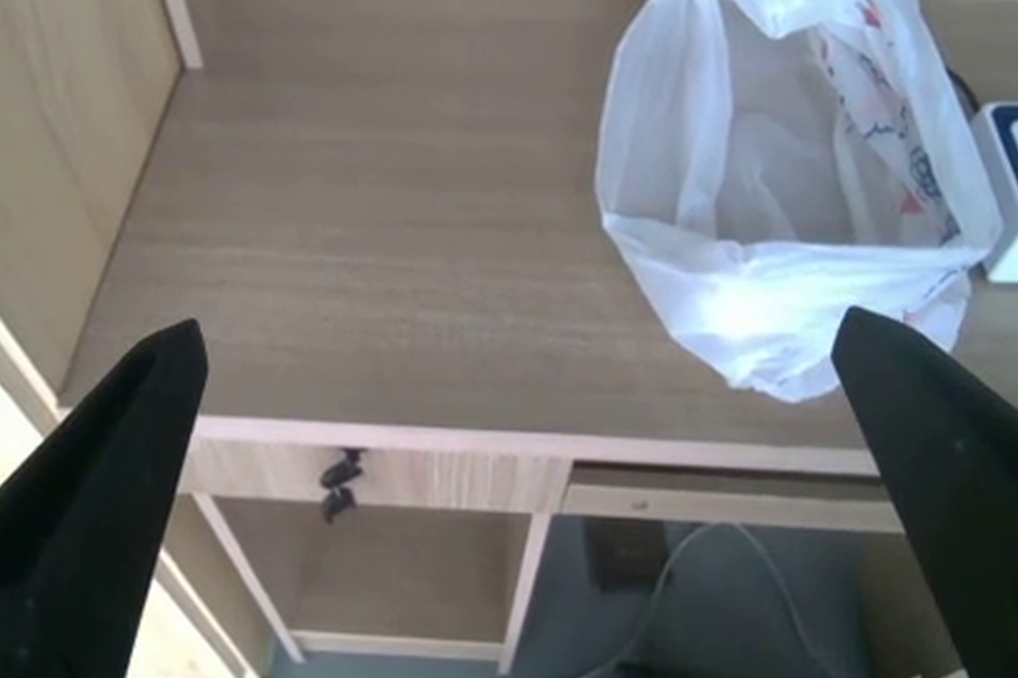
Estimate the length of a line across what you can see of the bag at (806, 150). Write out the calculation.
Physical size ≈ 21.5 cm
Endpoints: (604, 218), (957, 100)
Apparent size = √((957 - 604)² + (218 - 100)²) = 372 px
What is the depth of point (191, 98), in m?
0.647
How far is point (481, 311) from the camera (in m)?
0.533
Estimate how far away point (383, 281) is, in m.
0.547
